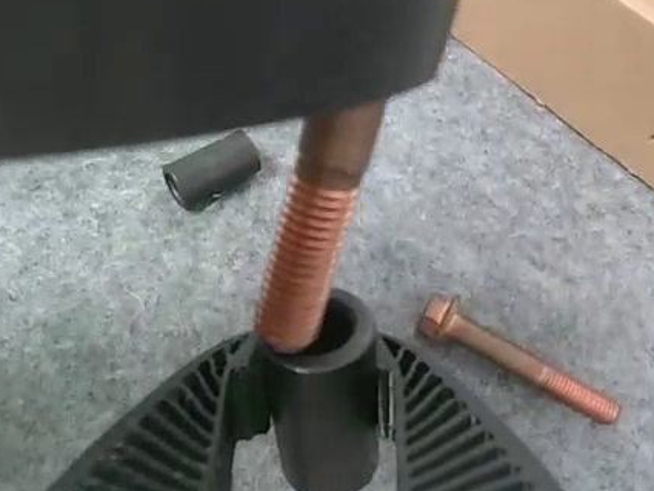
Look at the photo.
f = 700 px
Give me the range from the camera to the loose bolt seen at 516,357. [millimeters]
The estimated depth of the loose bolt seen at 516,357 from the camera is 243mm.
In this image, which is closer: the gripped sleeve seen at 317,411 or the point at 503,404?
In this photo, of the gripped sleeve seen at 317,411 and the point at 503,404, the one closer to the camera is the gripped sleeve seen at 317,411.
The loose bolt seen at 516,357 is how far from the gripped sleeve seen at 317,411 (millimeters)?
Going straight from the gripped sleeve seen at 317,411 to the loose bolt seen at 516,357 covers 141mm.
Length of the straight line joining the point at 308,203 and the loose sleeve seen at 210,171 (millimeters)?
As the crow flies, the point at 308,203 to the loose sleeve seen at 210,171 is 162mm.
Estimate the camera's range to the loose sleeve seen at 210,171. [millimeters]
The camera's distance to the loose sleeve seen at 210,171 comes out to 265mm.
